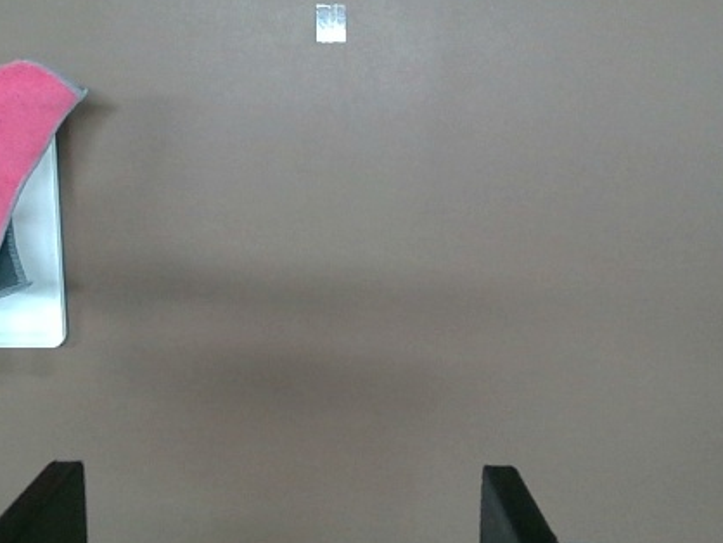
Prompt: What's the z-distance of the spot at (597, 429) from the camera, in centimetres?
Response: 62.7 cm

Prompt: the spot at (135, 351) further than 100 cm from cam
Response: No

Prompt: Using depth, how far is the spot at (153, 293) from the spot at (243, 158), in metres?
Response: 0.143 m

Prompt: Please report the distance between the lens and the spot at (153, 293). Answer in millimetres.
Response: 584 mm

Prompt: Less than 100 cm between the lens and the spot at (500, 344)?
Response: Yes

